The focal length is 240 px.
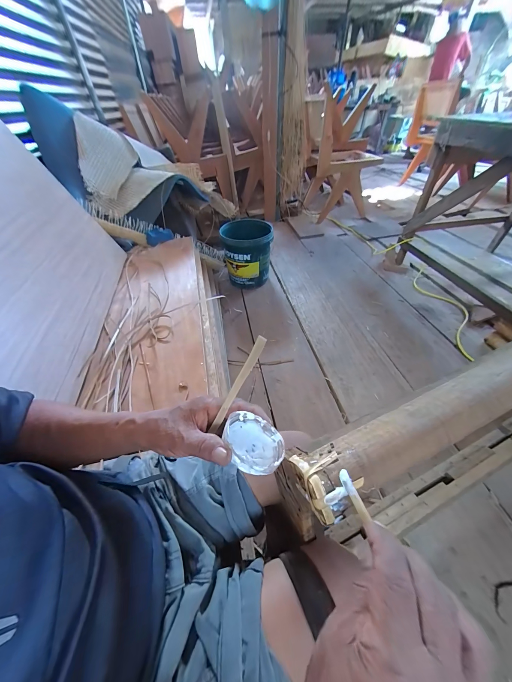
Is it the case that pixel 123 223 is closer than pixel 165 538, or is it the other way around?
pixel 165 538

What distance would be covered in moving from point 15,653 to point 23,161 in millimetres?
1241

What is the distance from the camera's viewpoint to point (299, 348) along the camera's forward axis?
1195 millimetres

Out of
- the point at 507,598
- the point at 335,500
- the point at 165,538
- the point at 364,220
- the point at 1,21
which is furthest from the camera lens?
the point at 364,220

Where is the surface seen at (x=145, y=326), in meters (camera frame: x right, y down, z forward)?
(-0.386, -0.050, 0.843)

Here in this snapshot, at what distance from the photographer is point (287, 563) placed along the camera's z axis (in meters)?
0.336

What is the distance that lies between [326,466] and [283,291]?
1.447m

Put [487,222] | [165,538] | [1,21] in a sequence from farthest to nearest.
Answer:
[487,222] → [1,21] → [165,538]

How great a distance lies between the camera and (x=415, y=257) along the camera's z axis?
161.6cm

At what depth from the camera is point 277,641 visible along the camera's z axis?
0.881 feet

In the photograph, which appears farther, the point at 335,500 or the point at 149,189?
the point at 149,189

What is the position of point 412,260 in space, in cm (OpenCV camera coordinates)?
(105.8, -54.7, 163.8)

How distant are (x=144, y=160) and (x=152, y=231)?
0.505 meters

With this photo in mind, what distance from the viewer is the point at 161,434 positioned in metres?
0.252

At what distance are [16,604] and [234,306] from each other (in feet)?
4.352

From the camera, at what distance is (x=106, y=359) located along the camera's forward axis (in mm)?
732

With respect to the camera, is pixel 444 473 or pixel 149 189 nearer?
pixel 444 473

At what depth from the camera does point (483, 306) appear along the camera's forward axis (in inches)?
51.12

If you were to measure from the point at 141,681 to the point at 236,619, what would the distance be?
0.100 meters

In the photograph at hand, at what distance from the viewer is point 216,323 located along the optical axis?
1107 mm

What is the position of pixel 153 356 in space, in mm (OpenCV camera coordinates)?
(-325, 50, 769)

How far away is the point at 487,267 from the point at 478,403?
6.616ft

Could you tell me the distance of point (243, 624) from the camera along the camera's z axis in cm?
27.7
